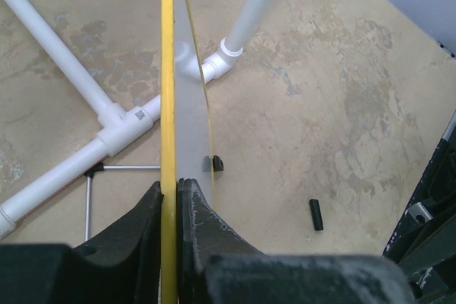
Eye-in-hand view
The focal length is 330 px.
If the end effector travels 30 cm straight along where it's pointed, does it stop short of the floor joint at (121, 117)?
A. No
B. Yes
A
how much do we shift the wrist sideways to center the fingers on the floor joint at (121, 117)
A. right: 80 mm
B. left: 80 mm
B
